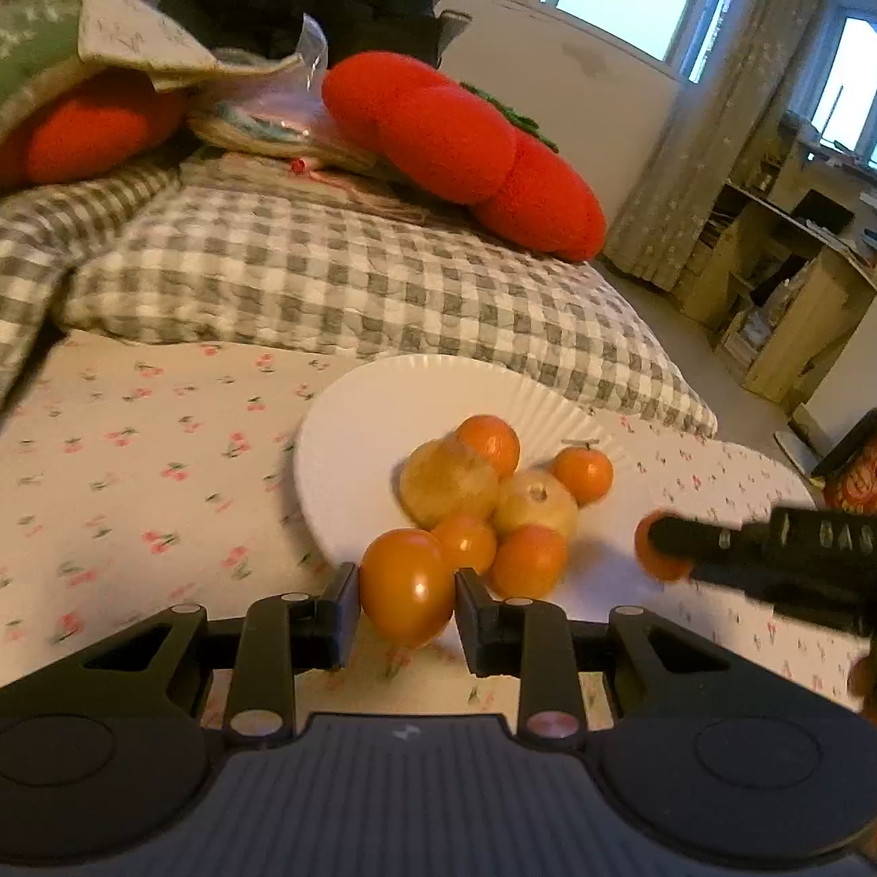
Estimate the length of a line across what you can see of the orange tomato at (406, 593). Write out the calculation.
Physical size ≈ 3.5 cm
Edge pixels: (406, 529), (406, 649)
Apparent size = 649 − 529 = 120 px
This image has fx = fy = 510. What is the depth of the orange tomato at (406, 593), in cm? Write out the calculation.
Depth = focal length × physical size / apparent size = 510 × 3.5 / 120 = 14.9 cm
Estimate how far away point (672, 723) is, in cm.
5.5
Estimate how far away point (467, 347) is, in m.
0.370
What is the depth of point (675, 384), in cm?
43.4
